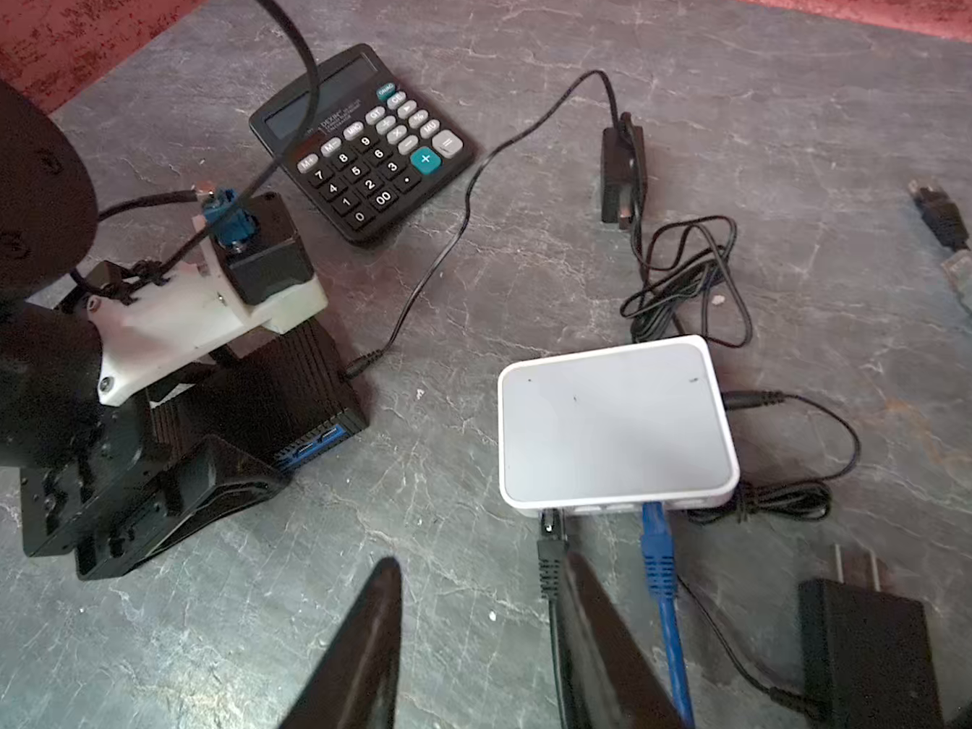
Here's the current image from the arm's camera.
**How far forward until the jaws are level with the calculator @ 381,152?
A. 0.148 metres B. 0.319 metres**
B

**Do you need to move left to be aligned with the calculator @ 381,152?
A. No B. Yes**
B

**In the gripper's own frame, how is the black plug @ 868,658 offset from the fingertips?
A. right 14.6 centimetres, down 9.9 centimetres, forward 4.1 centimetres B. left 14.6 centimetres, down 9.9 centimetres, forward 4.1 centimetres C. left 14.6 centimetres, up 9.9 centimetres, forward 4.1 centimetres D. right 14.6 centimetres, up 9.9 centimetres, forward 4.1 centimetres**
A

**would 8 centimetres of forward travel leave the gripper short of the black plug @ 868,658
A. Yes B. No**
B

